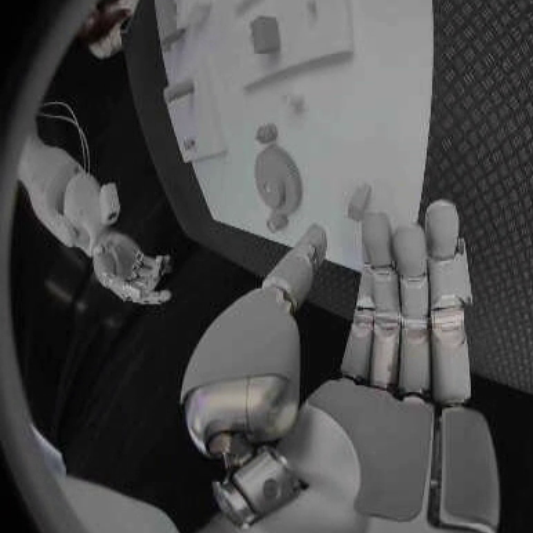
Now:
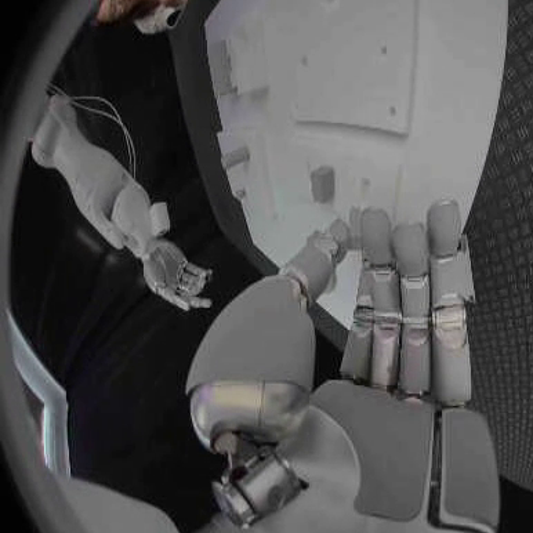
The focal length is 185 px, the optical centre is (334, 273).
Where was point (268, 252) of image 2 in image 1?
[227, 215]
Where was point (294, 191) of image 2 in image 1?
[241, 95]
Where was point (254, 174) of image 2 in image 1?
[201, 107]
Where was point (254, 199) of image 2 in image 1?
[204, 142]
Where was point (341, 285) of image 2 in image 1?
[308, 187]
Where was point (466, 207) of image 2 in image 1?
out of view
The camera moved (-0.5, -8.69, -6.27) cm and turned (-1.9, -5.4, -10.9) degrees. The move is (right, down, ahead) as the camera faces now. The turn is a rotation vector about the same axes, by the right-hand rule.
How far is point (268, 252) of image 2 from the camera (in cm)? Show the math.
Match in image 1: (227, 215)
Lens distortion: too large to triangulate
Depth by eye: about 36.2 cm
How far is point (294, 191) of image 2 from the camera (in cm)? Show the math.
Match in image 1: (241, 95)
Lens distortion: too large to triangulate
Depth by eye: about 20.7 cm
